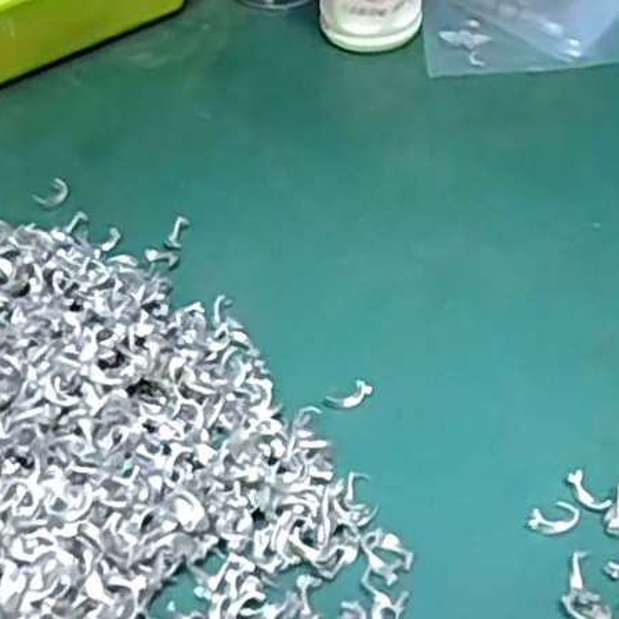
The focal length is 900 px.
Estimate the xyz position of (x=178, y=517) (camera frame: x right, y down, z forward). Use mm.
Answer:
(-49, 78, 355)

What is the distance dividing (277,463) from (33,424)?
99 mm

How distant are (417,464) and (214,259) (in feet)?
0.51

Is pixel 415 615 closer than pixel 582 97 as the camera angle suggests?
Yes

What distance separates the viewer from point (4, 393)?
385 mm

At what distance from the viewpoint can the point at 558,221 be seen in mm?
469

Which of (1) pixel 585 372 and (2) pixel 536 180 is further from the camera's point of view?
(2) pixel 536 180

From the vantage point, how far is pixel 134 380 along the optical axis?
394mm

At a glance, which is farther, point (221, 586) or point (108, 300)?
point (108, 300)

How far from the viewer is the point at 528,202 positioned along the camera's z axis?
1.573 feet

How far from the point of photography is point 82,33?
0.58m

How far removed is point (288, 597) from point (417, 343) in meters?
0.13

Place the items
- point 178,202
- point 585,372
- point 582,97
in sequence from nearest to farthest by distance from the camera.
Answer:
point 585,372 → point 178,202 → point 582,97

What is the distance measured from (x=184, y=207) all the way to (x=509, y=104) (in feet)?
0.69

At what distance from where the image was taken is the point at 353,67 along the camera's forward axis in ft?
1.87

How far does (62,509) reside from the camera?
35.1cm

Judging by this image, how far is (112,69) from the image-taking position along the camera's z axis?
0.57 m

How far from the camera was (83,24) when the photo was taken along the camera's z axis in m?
0.58

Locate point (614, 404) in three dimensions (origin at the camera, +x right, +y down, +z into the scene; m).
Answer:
(0.134, 0.041, 0.391)

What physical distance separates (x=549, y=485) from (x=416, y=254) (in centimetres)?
14.4

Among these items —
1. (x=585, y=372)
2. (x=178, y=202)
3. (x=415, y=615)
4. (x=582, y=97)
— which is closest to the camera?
(x=415, y=615)

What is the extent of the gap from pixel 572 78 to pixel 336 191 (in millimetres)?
181

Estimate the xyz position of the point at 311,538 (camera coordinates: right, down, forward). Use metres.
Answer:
(0.001, 0.087, 0.356)
